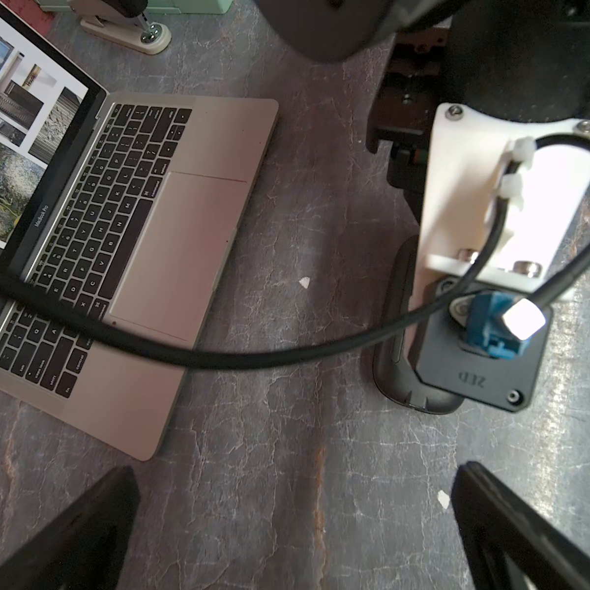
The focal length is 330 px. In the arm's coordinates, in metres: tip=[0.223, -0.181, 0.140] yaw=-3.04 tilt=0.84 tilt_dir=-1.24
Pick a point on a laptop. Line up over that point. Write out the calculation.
Laptop: pixel (90, 185)
Where the gripper would land: (347, 445)
Offset right in the image: about -0.246 m
Offset up in the image: about 0.227 m
Image right, in the arm's axes = (cos(yaw), sin(yaw)) = (cos(-3.04), sin(-3.04)) = (-0.995, -0.101)
Image up, in the arm's axes = (-sin(yaw), cos(yaw)) = (0.101, -0.995)
Move = offset right * image right + offset up * image up = -0.246 * (-0.995, -0.101) + 0.227 * (0.101, -0.995) = (0.268, -0.201) m
Target = tip + move = (0.223, -0.181) + (0.268, -0.201) = (0.491, -0.382) m
Length of the move = sqrt(0.268^2 + (-0.201)^2) = 0.335 m
Lined up already (within 0.02 m)? 0.335 >= 0.02, so no
